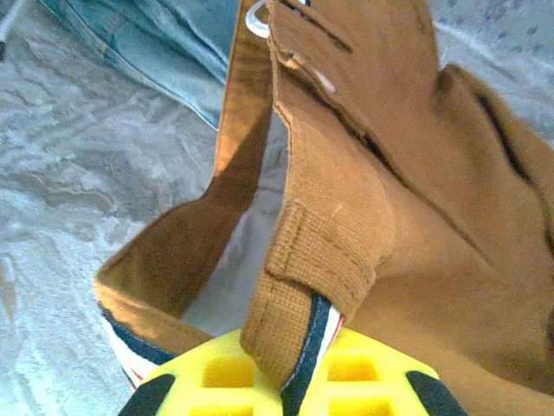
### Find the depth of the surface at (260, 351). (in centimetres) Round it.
7 cm from the camera.

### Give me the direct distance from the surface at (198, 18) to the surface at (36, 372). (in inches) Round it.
Straight line: 12 in.

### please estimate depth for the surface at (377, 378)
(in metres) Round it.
Around 0.06 m.

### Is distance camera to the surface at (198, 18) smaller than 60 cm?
Yes

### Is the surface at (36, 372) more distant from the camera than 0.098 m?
Yes

